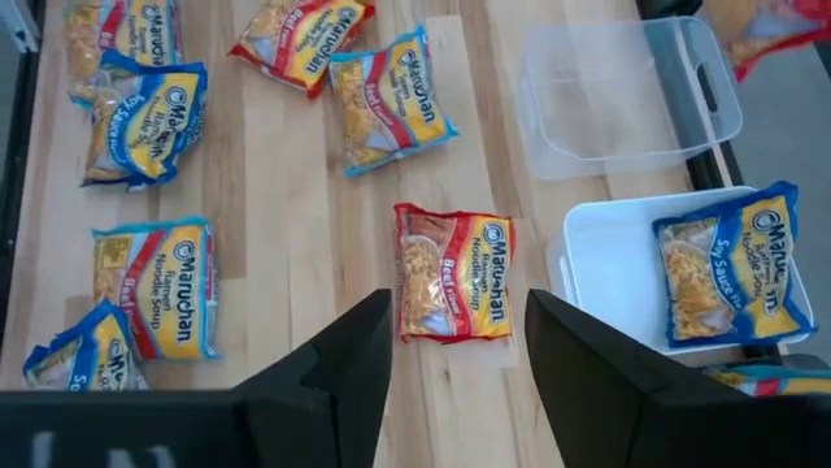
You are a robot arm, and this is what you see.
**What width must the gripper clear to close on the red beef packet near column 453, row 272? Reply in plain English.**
Just about 10.4 cm.

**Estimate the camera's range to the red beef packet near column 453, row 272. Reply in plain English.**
40.0 cm.

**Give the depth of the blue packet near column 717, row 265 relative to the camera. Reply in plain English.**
37.9 cm.

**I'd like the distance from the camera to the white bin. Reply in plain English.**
43.0 cm or so.

